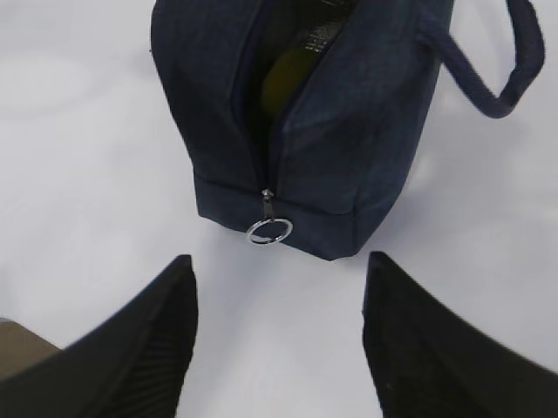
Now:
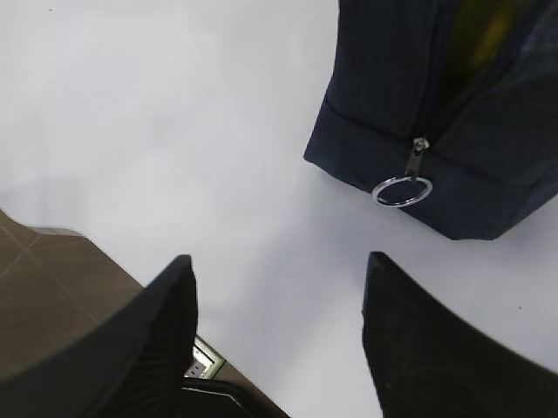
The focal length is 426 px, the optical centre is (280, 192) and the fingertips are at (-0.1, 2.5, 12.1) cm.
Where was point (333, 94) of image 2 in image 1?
[196, 167]
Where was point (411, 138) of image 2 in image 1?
[260, 190]
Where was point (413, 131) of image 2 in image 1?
[258, 186]
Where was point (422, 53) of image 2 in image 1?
[237, 134]
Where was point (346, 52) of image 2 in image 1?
[189, 138]
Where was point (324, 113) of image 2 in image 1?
[196, 181]
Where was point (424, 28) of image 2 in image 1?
[229, 117]
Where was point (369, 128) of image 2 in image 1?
[229, 187]
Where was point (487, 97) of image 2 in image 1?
[287, 158]
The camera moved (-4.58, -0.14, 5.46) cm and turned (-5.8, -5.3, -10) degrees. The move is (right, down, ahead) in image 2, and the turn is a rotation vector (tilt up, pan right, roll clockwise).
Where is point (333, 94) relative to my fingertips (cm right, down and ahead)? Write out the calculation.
In image 1: (196, 167)
Lens distortion: small
Corrected for the turn = (196, 167) rotated by (5.8, 5.3, 10) degrees = (245, 113)
Disparity in x = 245 − 333 = -88 px
Pixels from centre = 245 − 280 = -35 px
Depth = (focal length × move right − pixels from centre × move ahead) / disparity = (426 × (-4.58) − (-35) × 5.46) / (-88) = (-1951.08 − (-191.1)) / (-88) = -1759.98 / (-88) = 20.0 cm
Right of the camera = (x − centre x) × depth / focal length = (333 − 280) × 20.0 / 426 = 2.5 cm
Down from the camera = (y − centre y) × depth / focal length = (94 − 192) × 20.0 / 426 = -4.6 cm
From the fingertips = (right, down, depth) − fingertips = (2.5, -4.6, 20.0) − (-0.1, 2.5, 12.1) = (2.6, -7.1, 7.9) cm
If I closed now, would that point be between the fingertips? no
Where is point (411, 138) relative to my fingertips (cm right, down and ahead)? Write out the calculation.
In image 1: (260, 190)
Lens distortion: small
Corrected for the turn = (260, 190) rotated by (5.8, 5.3, 10) degrees = (304, 147)
Disparity in x = 304 − 411 = -107 px
Pixels from centre = 304 − 280 = 24 px
Depth = (focal length × move right − pixels from centre × move ahead) / disparity = (426 × (-4.58) − 24 × 5.46) / (-107) = (-1951.08 − 131.04) / (-107) = -2082.12 / (-107) = 19.5 cm
Right of the camera = (x − centre x) × depth / focal length = (411 − 280) × 19.5 / 426 = 6.0 cm
Down from the camera = (y − centre y) × depth / focal length = (138 − 192) × 19.5 / 426 = -2.5 cm
From the fingertips = (right, down, depth) − fingertips = (6.0, -2.5, 19.5) − (-0.1, 2.5, 12.1) = (6.1, -5.0, 7.4) cm
If I closed now, would that point be between the fingertips? no
